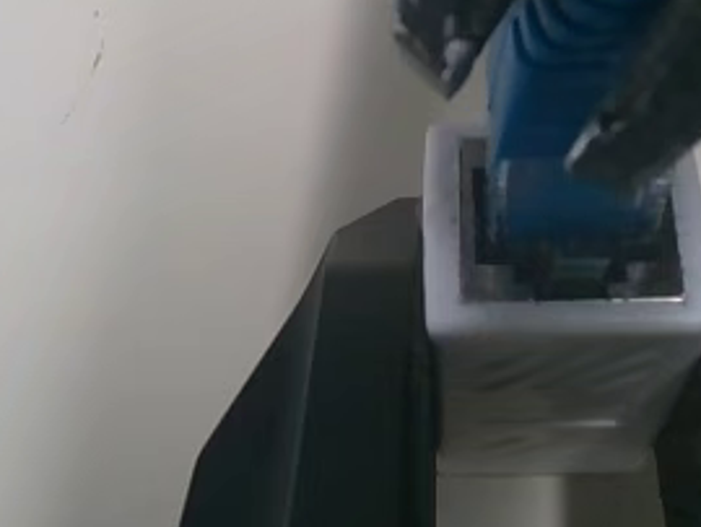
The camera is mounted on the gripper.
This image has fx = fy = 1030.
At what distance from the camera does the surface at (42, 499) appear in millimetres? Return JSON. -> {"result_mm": 106}
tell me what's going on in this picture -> a blue plug is at the square opening of a white coupler, with dark gripper parts around it and a pale surface behind.
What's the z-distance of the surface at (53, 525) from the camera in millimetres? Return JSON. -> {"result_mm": 105}
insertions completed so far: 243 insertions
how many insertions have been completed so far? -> 243 insertions have been completed so far.
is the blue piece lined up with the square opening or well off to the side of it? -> lined up with the opening
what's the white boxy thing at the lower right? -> a white network coupler
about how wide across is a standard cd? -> about 12 cm
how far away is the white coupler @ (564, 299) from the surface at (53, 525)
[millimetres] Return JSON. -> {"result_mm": 60}
